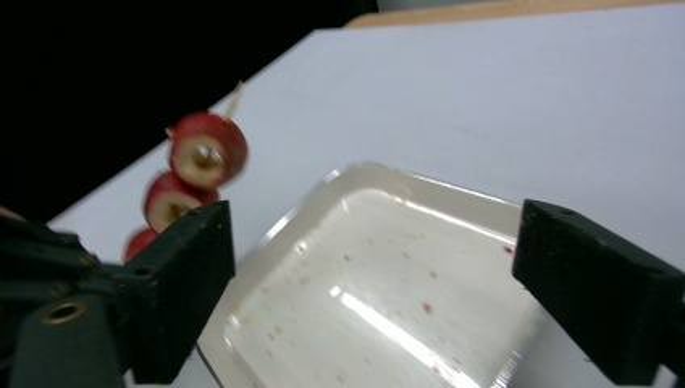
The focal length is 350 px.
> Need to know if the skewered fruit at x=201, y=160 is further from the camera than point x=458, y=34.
Nope
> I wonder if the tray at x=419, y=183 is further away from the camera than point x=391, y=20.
Nope
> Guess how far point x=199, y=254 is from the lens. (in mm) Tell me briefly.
Along the camera's viewing axis, point x=199, y=254 is 80 millimeters out.
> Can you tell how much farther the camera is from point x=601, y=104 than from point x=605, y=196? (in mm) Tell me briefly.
In this image, point x=601, y=104 is behind point x=605, y=196 by roughly 45 millimeters.
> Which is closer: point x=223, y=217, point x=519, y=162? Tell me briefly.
Comparing how far point x=223, y=217 and point x=519, y=162 are from the camera, the nearer is point x=223, y=217.
